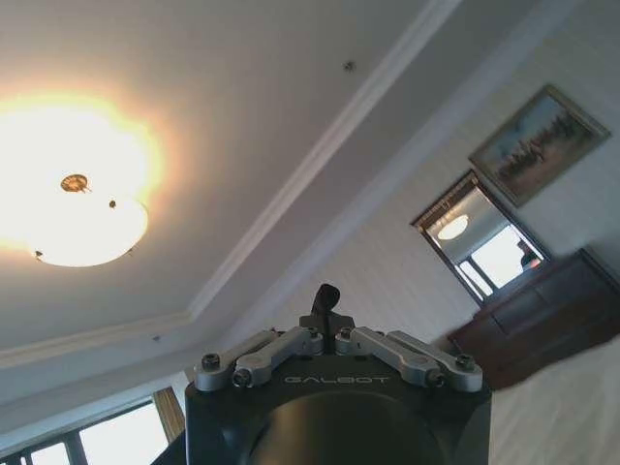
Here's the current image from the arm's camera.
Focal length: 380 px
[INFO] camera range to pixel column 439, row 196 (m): 3.42
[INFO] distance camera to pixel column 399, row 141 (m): 3.39
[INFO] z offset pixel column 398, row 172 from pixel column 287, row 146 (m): 0.81
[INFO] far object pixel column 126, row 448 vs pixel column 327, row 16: pixel column 126, row 448
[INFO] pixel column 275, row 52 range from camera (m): 2.11
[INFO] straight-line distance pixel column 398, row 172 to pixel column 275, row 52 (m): 1.92
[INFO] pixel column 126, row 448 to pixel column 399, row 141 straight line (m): 4.68
